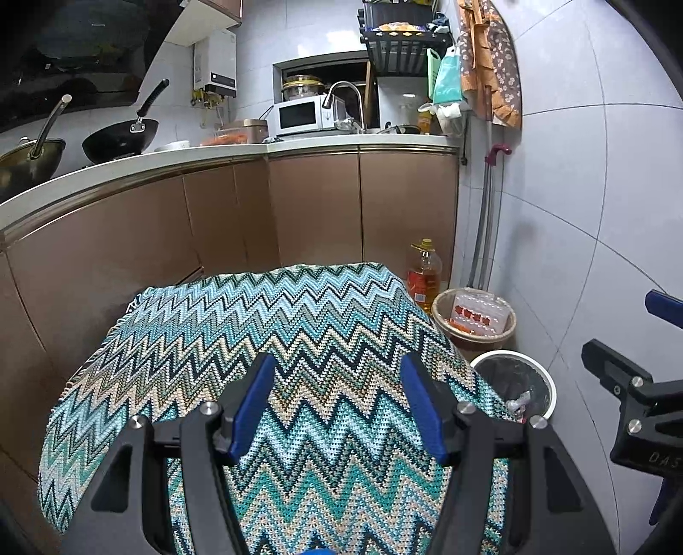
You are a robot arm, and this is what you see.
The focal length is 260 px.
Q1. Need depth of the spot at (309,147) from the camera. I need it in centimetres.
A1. 108.0 centimetres

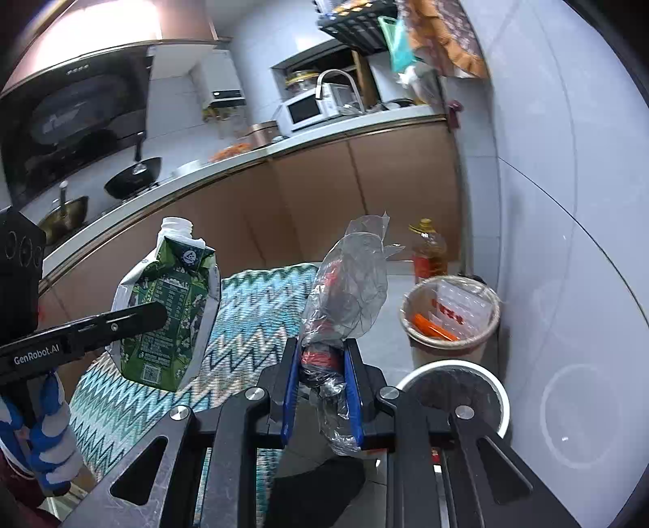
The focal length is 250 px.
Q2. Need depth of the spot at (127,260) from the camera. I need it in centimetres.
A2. 64.3 centimetres

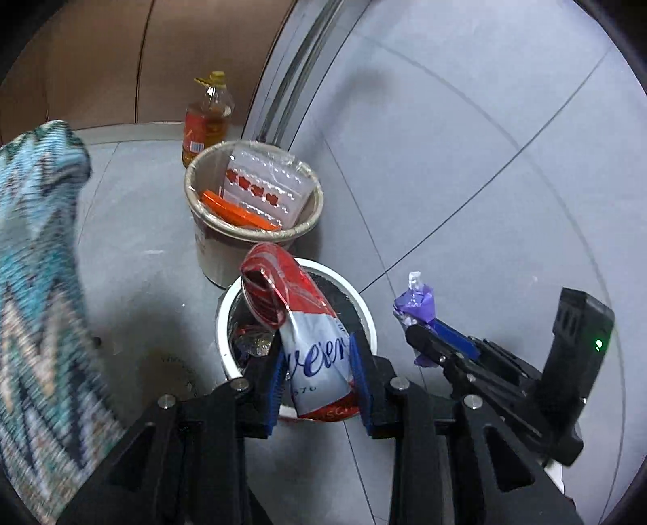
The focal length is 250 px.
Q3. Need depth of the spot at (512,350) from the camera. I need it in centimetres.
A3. 22.0 centimetres

